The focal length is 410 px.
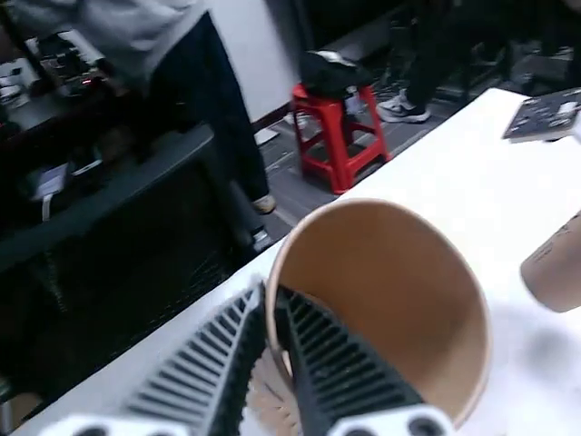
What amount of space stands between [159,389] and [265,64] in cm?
185.1

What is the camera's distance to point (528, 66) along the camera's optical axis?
1537mm

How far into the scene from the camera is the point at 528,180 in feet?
1.57

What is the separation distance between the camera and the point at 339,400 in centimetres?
8.2

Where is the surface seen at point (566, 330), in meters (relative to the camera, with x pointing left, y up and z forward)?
(-0.246, -0.101, 0.356)

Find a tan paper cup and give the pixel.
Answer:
(395, 291)

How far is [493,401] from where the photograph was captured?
333 millimetres

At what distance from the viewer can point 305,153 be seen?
1581 mm

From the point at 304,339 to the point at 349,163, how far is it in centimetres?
132.5

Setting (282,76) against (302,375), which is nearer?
(302,375)

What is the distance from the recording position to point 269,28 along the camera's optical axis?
173.2 cm

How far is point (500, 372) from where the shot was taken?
347 millimetres

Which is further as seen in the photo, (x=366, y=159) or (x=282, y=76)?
(x=282, y=76)

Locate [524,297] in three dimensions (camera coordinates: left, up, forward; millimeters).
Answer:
(-226, -78, 385)

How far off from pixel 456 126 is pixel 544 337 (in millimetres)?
313

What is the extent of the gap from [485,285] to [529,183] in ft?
0.50

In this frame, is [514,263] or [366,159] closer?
[514,263]

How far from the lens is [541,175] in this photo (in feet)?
1.57
